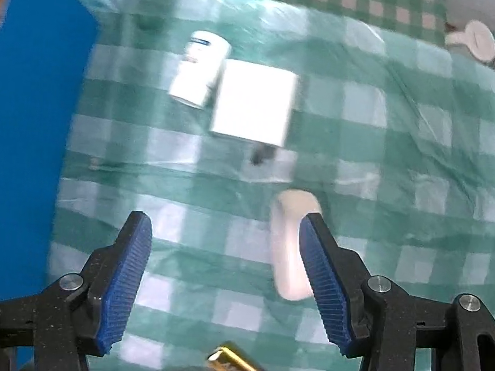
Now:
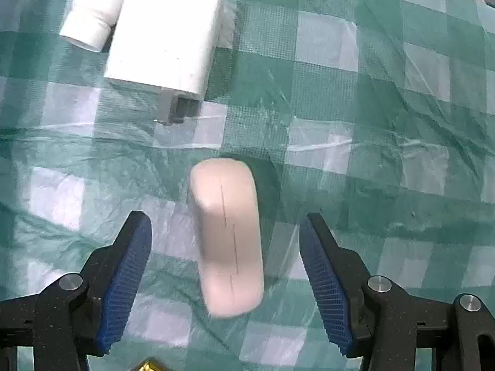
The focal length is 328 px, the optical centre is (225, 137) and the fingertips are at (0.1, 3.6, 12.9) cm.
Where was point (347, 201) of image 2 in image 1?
[376, 219]
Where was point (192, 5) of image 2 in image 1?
[276, 81]
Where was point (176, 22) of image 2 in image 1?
[266, 94]
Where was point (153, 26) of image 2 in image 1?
[251, 96]
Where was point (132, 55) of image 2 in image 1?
[236, 117]
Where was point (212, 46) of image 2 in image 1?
[290, 111]
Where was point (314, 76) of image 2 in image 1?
[355, 130]
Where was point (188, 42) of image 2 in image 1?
[276, 109]
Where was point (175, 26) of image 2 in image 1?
[266, 97]
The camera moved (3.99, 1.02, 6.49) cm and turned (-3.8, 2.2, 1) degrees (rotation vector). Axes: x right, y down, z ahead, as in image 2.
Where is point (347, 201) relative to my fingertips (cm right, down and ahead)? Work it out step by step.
Same point in image 1: (376, 219)
Lens distortion: too large to triangulate
Depth ≈ 16.1 cm
Right of the camera ≈ 6.4 cm
Down from the camera ≈ 3.3 cm
From the fingertips = (right, down, depth) − fingertips = (6.4, 3.3, 16.1) − (0.1, 3.6, 12.9) = (6.3, -0.3, 3.2) cm
Between the fingers? no
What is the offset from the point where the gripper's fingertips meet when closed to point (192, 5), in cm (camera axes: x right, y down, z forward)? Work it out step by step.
Same point in image 1: (276, 81)
Lens distortion: small
With the camera's turn undone = (276, 81) rotated by (3.8, -2.2, -1) degrees = (263, 58)
Parallax in x = 263 − 192 = 71 px
Pixels from centre = 263 − 225 = 38 px
Depth = (focal length × move right − pixels from centre × move ahead) ÷ parallax = (328 × 3.99 − 38 × 6.49) ÷ 71 = (1308.72 − 246.62) ÷ 71 = 1062.1 ÷ 71 = 15.0 cm
Right of the camera ≈ -1.6 cm
Down from the camera ≈ -6.4 cm
From the fingertips = (right, down, depth) − fingertips = (-1.6, -6.4, 15.0) − (0.1, 3.6, 12.9) = (-1.7, -10.0, 2.1) cm
Between the fingers? no
